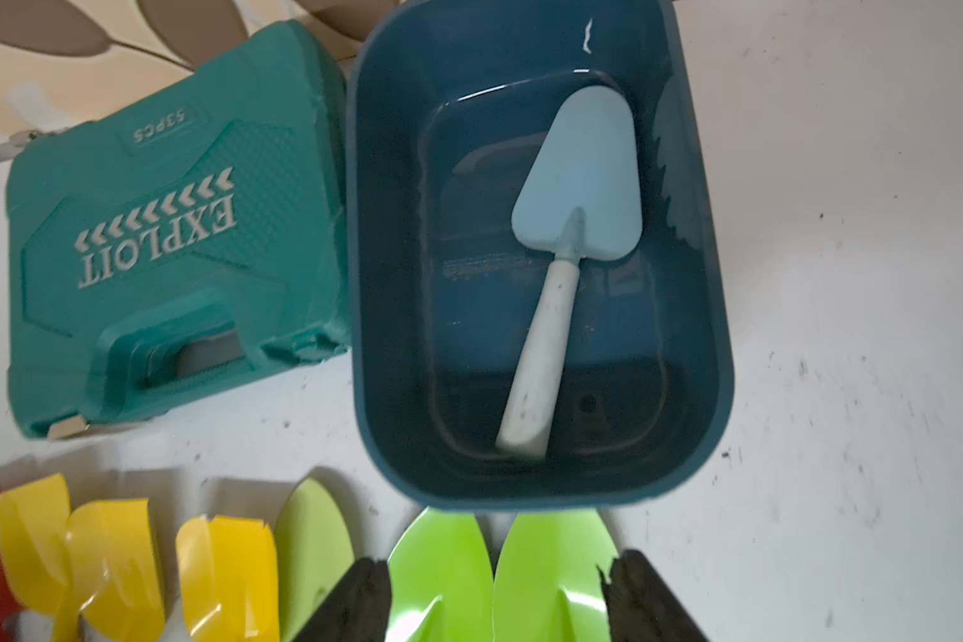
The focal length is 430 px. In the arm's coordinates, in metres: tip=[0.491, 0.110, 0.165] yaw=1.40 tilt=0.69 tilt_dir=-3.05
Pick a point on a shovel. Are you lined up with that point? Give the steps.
Shovel: pixel (578, 184)
Going straight down, the gripper lands at: (533, 512)
Gap right in the picture: about 0.024 m
Gap up in the picture: about 0.163 m
Picture right, in the arm's axes = (cos(yaw), sin(yaw)) = (cos(1.40), sin(1.40)) = (0.170, 0.985)
Picture up, in the arm's axes = (-sin(yaw), cos(yaw)) = (-0.985, 0.170)
Move = gap right * picture right + gap up * picture up = 0.024 * (0.170, 0.985) + 0.163 * (-0.985, 0.170) = (-0.156, 0.051) m
New position = tip + move = (0.491, 0.110) + (-0.156, 0.051) = (0.335, 0.161) m
Length of the move = sqrt((-0.156)^2 + 0.051^2) = 0.164 m
Lined up (within 0.02 m)? 0.164 >= 0.02, so no
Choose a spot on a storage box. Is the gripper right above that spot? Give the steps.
Storage box: pixel (385, 263)
Going straight down, the gripper lands at: (533, 512)
Gap right in the picture: about -0.083 m
Gap up in the picture: about 0.116 m
Picture right, in the arm's axes = (cos(yaw), sin(yaw)) = (cos(1.40), sin(1.40)) = (0.170, 0.985)
Picture up, in the arm's axes = (-sin(yaw), cos(yaw)) = (-0.985, 0.170)
Move = gap right * picture right + gap up * picture up = -0.083 * (0.170, 0.985) + 0.116 * (-0.985, 0.170) = (-0.128, -0.062) m
New position = tip + move = (0.491, 0.110) + (-0.128, -0.062) = (0.363, 0.048) m
Length of the move = sqrt((-0.128)^2 + (-0.062)^2) = 0.142 m
Lined up (within 0.02 m)? 0.142 >= 0.02, so no
